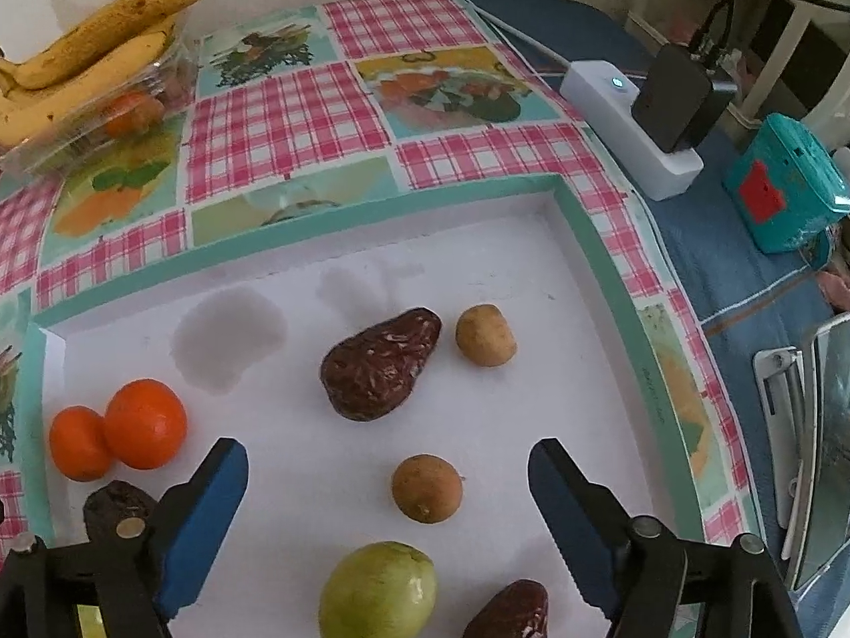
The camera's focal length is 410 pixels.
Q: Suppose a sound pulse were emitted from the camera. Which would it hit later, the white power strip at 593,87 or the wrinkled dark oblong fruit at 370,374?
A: the white power strip
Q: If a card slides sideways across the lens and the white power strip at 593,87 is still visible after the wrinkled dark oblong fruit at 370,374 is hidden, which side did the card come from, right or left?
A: left
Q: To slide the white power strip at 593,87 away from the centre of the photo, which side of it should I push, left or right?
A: left
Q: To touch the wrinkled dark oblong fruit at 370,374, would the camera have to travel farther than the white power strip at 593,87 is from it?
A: no
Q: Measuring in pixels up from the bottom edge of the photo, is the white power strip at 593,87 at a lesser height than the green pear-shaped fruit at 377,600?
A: no
